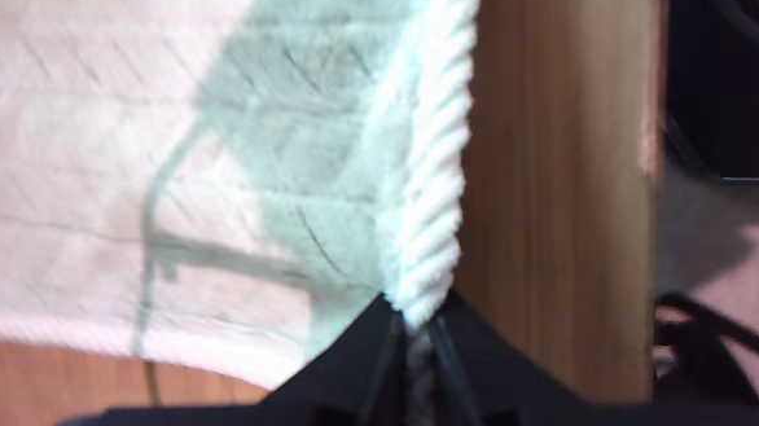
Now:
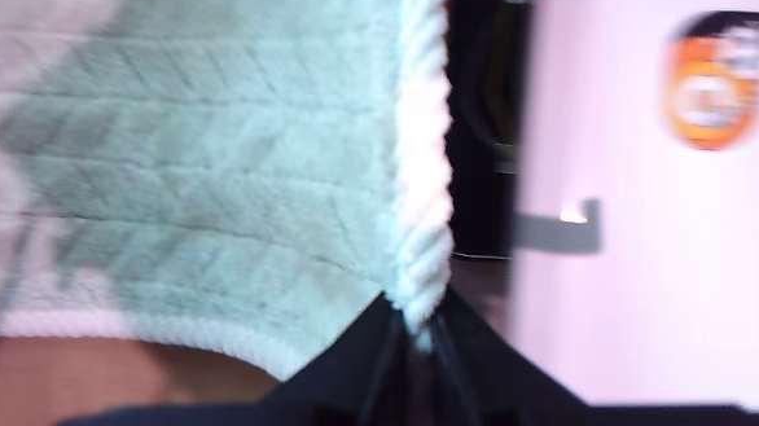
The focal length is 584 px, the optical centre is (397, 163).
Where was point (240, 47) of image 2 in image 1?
out of view
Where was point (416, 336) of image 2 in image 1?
moved
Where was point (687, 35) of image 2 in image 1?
out of view
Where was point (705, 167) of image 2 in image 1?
out of view
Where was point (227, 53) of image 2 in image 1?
out of view
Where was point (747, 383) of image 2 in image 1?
out of view
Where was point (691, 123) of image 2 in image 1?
out of view
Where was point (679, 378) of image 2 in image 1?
out of view
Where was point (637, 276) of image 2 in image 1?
out of view
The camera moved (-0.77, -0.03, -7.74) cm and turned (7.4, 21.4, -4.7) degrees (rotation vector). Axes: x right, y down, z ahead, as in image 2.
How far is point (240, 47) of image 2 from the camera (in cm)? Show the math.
Match in image 1: out of view, so can't triangulate
Depth ≈ 20.4 cm
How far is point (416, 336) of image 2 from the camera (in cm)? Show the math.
Match in image 1: it moved, so can't triangulate
Depth ≈ 10.7 cm
